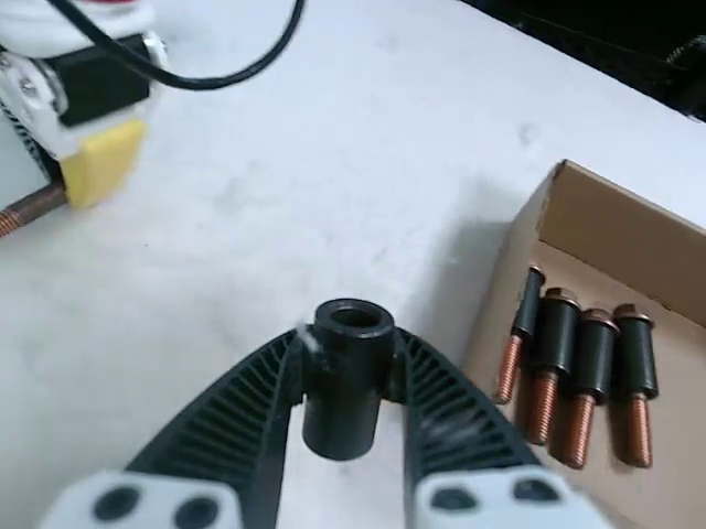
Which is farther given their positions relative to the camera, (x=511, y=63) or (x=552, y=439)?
(x=511, y=63)

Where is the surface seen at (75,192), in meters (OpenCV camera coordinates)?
(-0.112, -0.028, 0.195)

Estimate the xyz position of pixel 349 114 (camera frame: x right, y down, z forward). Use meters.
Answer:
(-0.009, -0.089, 0.294)

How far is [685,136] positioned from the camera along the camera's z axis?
369 mm

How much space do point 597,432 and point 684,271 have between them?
0.10 metres

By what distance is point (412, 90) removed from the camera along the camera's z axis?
320 mm

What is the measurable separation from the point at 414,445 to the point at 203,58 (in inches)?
10.69

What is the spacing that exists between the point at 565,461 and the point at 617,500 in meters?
0.03

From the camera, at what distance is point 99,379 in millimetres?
183

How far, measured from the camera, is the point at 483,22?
388mm

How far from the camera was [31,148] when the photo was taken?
206 mm

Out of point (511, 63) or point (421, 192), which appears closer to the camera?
point (421, 192)

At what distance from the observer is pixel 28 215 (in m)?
0.20

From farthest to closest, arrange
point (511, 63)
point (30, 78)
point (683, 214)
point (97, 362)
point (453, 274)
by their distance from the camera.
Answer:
point (511, 63) > point (683, 214) > point (453, 274) > point (97, 362) > point (30, 78)

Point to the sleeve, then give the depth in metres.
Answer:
(348, 386), 0.122 metres

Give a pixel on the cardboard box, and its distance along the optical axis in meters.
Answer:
(618,226), 0.246 meters

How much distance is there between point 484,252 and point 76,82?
0.629 ft

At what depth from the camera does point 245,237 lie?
0.757ft

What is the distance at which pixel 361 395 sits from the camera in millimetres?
124
